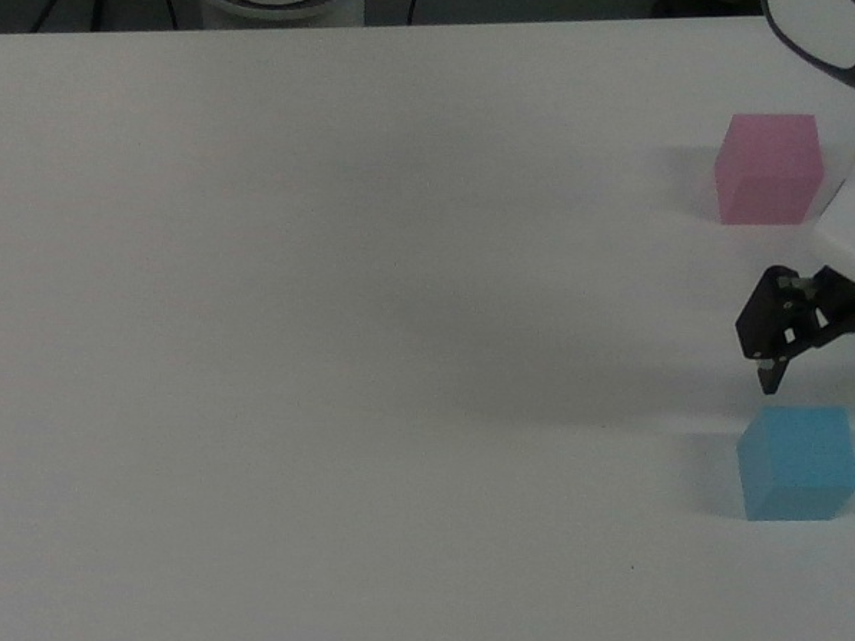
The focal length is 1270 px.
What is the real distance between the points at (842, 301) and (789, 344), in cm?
4.5
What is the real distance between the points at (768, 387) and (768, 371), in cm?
1.5
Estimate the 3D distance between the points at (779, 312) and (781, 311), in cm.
0.2
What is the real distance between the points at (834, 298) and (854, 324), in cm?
2.3
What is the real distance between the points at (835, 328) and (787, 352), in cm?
3.6
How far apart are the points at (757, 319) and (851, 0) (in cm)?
23.0
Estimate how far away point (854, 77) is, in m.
0.655
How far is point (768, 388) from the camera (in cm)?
85.0
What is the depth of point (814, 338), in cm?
79.6
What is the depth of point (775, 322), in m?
0.788
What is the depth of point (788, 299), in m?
0.769
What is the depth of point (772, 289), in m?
0.779
